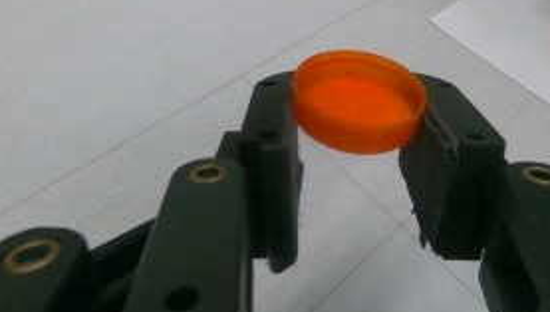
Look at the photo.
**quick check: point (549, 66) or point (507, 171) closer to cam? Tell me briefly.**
Point (507, 171) is closest.

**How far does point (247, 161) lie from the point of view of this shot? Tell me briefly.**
Roughly 83 mm.

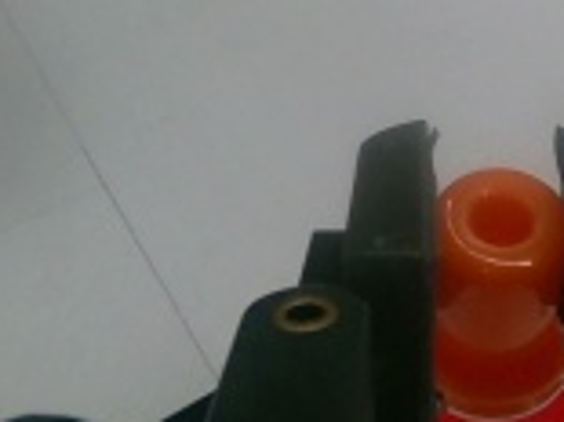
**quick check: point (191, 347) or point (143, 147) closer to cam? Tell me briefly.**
Point (191, 347) is closest.

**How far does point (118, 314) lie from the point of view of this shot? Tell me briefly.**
Roughly 223 mm.

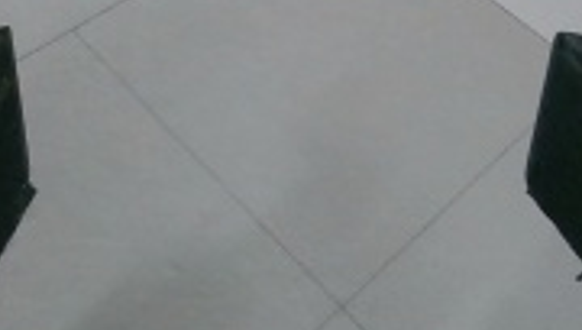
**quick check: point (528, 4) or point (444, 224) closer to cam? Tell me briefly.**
Point (444, 224) is closest.

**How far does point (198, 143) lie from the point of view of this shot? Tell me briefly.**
Roughly 158 mm.

